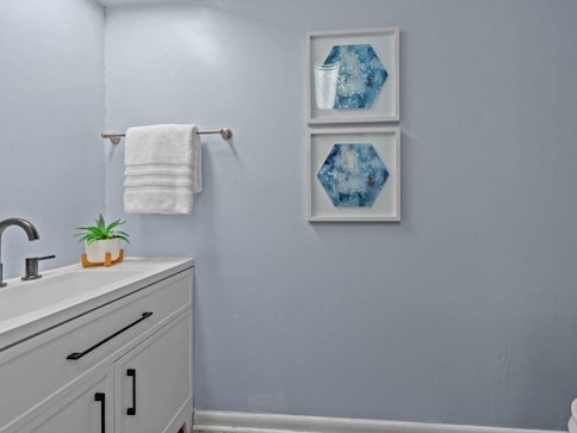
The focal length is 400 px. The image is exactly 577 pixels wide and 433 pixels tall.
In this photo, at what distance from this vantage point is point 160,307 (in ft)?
5.08

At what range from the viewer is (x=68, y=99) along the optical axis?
1721mm

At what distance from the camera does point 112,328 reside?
1.23m

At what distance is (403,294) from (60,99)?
5.39 feet

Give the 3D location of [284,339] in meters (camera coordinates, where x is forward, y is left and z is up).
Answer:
(1.81, 0.02, -0.55)

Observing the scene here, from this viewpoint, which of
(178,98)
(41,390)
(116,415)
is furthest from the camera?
(178,98)

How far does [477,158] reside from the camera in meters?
1.65

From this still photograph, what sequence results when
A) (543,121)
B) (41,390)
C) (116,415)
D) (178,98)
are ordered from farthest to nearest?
(178,98) → (543,121) → (116,415) → (41,390)

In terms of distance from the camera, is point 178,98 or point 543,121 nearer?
point 543,121

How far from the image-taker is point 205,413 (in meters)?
1.86

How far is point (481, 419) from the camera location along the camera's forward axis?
5.50 feet

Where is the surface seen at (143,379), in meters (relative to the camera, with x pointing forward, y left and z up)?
(1.42, 0.50, -0.56)

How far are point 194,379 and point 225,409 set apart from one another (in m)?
0.20

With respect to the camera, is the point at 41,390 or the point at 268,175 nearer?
the point at 41,390

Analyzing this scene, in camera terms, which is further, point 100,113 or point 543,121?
point 100,113

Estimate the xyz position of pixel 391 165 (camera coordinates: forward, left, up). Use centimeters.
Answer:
(170, -45, 22)

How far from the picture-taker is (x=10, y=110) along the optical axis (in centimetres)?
145

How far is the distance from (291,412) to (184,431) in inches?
18.9

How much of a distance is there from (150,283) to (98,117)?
36.1 inches

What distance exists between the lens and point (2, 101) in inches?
56.1

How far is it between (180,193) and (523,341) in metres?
1.59

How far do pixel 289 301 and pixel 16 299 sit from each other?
100 cm

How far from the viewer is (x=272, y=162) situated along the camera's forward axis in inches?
71.1
